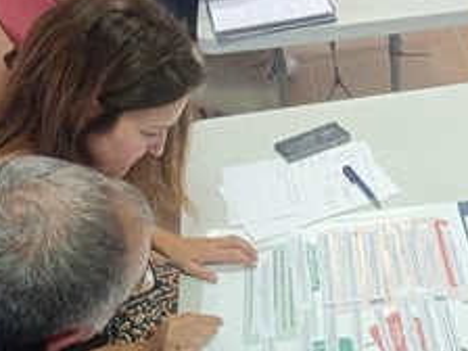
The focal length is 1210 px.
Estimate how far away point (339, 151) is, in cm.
220.2
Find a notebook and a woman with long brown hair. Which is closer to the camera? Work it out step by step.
Notebook: at (270, 11), depth ~ 264.8 cm
Woman with long brown hair: at (130, 134), depth ~ 193.0 cm
Comparison: 193.0 < 264.8
Closer to the camera: woman with long brown hair
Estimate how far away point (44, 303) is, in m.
1.400
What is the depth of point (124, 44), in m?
1.879
